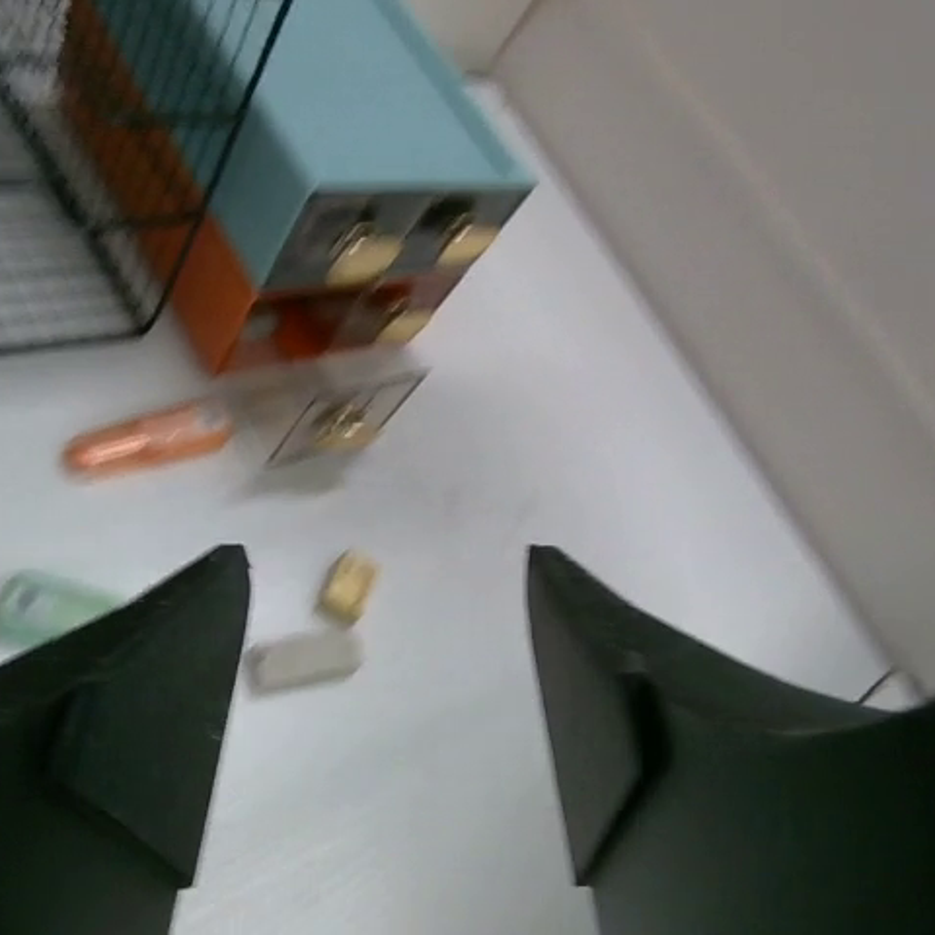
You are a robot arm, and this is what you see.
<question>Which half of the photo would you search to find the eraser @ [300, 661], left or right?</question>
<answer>left</answer>
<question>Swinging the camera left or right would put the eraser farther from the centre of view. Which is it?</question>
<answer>right</answer>
